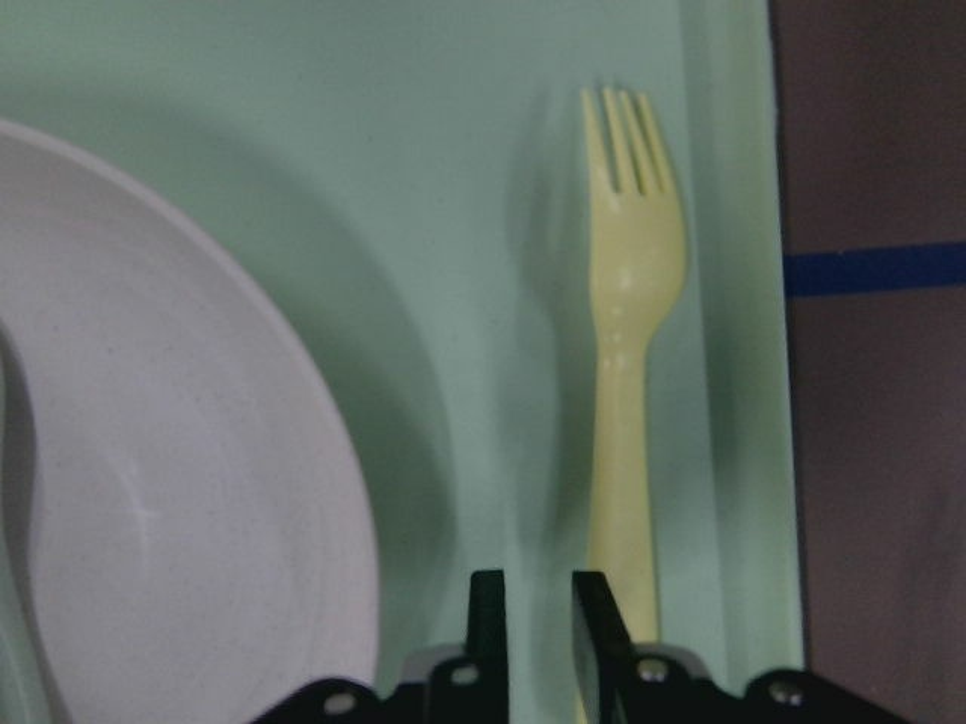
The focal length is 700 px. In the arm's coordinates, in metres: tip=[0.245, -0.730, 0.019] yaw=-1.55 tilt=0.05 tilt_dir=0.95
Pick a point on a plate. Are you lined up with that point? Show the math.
Plate: at (186, 504)
Spot straight below the gripper: (537, 593)
Error right in the image: about -0.087 m
Error up in the image: about 0.024 m
Image right, in the arm's axes = (cos(yaw), sin(yaw)) = (cos(-1.55), sin(-1.55)) = (0.021, -1.000)
Image up, in the arm's axes = (-sin(yaw), cos(yaw)) = (1.000, 0.021)
Move = error right * image right + error up * image up = -0.087 * (0.021, -1.000) + 0.024 * (1.000, 0.021) = (0.022, 0.088) m
Target = tip + move = (0.245, -0.730) + (0.022, 0.088) = (0.267, -0.642) m
Distance to move = sqrt(0.022^2 + 0.088^2) = 0.091 m
Lined up (within 0.02 m)? 0.091 >= 0.02, so no
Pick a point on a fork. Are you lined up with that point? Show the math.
Fork: at (639, 255)
Spot straight below the gripper: (537, 593)
Error right in the image: about 0.024 m
Error up in the image: about 0.082 m
Image right, in the arm's axes = (cos(yaw), sin(yaw)) = (cos(-1.55), sin(-1.55)) = (0.021, -1.000)
Image up, in the arm's axes = (-sin(yaw), cos(yaw)) = (1.000, 0.021)
Move = error right * image right + error up * image up = 0.024 * (0.021, -1.000) + 0.082 * (1.000, 0.021) = (0.083, -0.022) m
Target = tip + move = (0.245, -0.730) + (0.083, -0.022) = (0.328, -0.752) m
Distance to move = sqrt(0.083^2 + (-0.022)^2) = 0.086 m
Lined up (within 0.02 m)? 0.086 >= 0.02, so no
